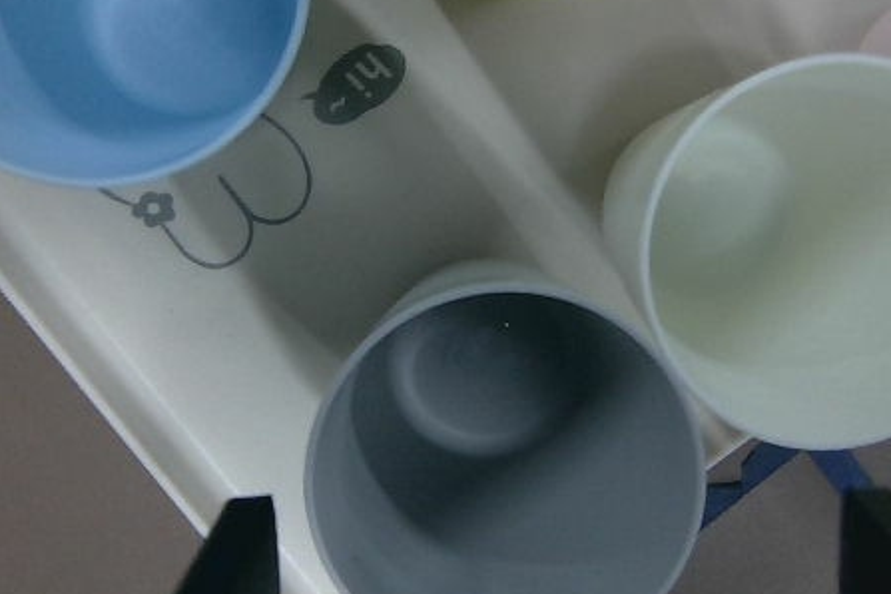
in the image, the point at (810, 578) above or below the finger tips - Below
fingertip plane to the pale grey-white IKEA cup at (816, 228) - 4 in
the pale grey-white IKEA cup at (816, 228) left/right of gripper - Right
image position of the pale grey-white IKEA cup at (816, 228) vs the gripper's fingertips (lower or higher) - Higher
